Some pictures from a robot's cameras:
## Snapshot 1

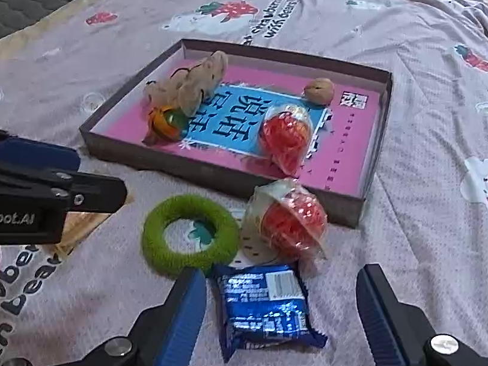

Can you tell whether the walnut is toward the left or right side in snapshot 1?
Right
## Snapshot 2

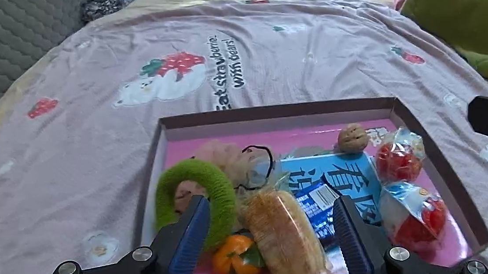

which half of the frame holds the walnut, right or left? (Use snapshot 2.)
Right
